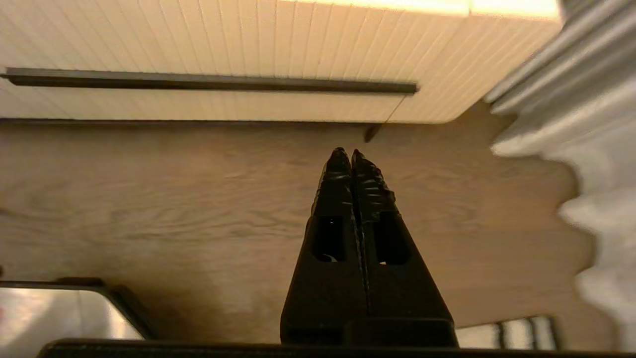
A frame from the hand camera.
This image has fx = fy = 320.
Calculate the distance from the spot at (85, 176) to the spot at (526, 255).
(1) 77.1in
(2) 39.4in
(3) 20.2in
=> 2
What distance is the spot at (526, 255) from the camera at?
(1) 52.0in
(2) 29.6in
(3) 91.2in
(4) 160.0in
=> 2
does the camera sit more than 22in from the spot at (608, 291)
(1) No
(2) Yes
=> 2
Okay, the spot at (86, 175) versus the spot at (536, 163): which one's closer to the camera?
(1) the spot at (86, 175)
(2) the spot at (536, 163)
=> 1
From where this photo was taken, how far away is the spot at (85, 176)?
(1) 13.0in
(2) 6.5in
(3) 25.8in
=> 3
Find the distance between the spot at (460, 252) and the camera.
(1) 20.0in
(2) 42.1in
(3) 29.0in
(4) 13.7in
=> 3
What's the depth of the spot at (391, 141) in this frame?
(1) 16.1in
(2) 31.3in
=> 2
